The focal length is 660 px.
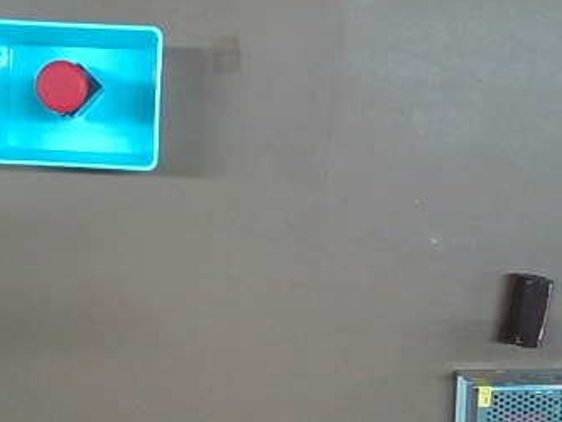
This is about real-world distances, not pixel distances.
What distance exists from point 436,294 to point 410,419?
4.80 inches

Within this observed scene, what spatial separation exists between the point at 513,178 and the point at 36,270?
43.4 cm

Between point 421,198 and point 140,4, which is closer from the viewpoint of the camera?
point 140,4

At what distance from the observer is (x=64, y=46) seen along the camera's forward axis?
0.547 meters

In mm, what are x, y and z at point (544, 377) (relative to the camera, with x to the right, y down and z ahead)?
(236, 151, 626)

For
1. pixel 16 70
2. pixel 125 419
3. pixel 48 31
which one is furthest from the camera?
pixel 125 419

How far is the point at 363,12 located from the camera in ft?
1.875

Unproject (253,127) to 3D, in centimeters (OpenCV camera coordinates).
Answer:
(-2.5, -7.3, 57.4)

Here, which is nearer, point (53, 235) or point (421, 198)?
point (53, 235)

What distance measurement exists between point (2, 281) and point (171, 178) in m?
0.180

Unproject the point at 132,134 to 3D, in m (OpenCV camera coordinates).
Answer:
(-0.131, -0.067, 0.563)

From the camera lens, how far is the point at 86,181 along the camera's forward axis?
562 mm

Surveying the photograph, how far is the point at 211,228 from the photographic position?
0.582m

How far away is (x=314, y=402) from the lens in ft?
2.026

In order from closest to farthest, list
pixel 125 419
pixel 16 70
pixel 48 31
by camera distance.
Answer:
pixel 48 31
pixel 16 70
pixel 125 419

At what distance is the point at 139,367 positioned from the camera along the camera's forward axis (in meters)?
0.591

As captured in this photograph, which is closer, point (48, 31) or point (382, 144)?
point (48, 31)

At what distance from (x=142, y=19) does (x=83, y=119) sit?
0.326ft

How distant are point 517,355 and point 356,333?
0.151m

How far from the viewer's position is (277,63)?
56.8cm

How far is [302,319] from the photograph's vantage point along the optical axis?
0.604 metres

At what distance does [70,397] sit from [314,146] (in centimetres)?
32.2

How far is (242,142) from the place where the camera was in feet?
1.884
